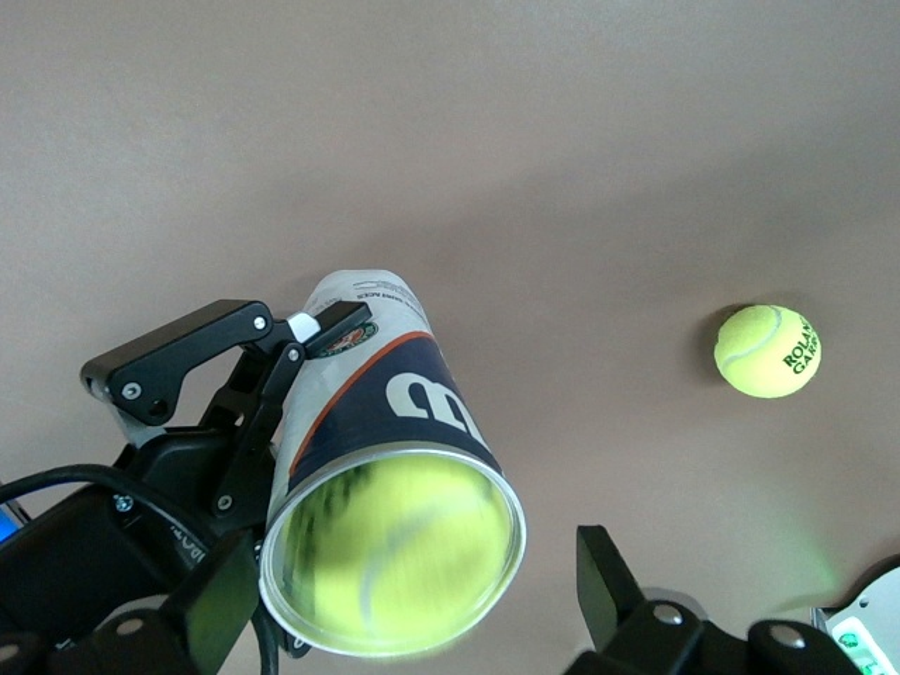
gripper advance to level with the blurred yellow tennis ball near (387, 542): 3 cm.
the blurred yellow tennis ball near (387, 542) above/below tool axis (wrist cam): 2 cm down.
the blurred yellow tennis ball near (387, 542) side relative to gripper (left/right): Left.
